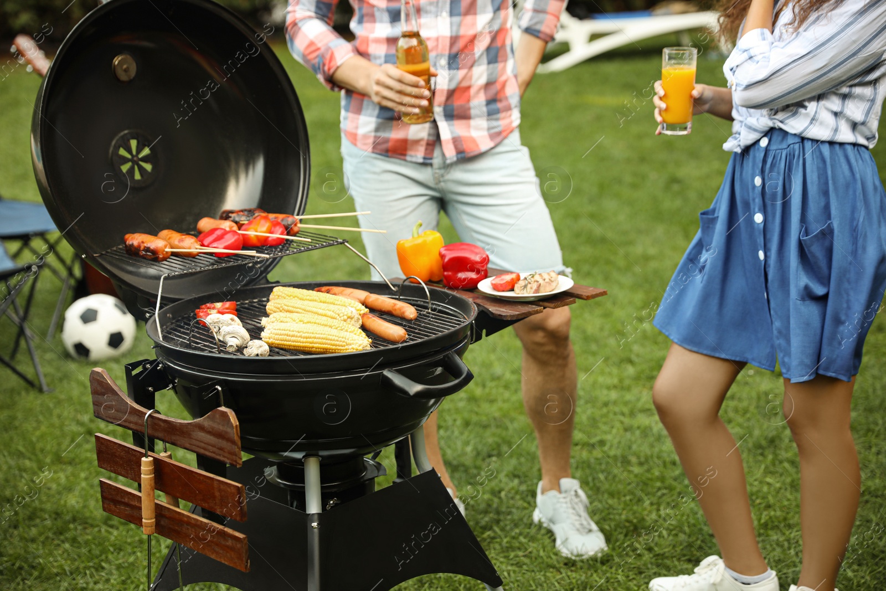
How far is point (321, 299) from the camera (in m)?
2.273
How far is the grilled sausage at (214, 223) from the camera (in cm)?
245.9
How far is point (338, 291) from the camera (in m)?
2.406
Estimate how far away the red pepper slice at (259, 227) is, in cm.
237.7
